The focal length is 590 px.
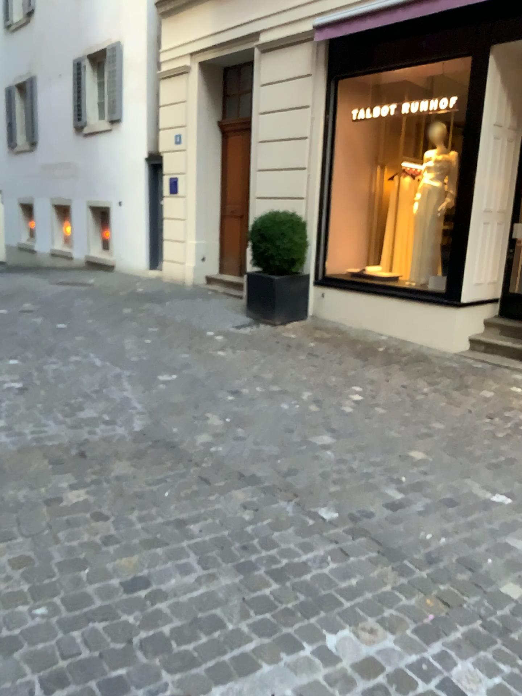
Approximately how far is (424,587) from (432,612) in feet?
0.49

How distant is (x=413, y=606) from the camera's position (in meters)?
2.17

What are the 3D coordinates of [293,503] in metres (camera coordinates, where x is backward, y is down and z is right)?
(-2.88, 0.80, 0.17)

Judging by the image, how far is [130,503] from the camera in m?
2.68

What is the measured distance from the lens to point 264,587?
217cm

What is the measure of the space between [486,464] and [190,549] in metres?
2.16

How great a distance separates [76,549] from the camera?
7.45 ft

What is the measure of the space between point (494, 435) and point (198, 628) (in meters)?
3.05

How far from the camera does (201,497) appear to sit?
282 cm

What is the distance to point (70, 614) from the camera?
1.90 m

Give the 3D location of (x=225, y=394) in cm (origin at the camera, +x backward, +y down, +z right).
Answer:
(-456, 42, -27)

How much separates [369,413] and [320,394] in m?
0.51

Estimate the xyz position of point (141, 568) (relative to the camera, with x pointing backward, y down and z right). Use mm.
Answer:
(-2195, 854, -444)

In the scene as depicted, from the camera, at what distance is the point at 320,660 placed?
184 centimetres

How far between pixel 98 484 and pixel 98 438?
0.61 m

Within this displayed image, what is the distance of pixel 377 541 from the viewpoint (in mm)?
2607

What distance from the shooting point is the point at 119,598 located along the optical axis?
201cm

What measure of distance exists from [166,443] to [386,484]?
129 centimetres
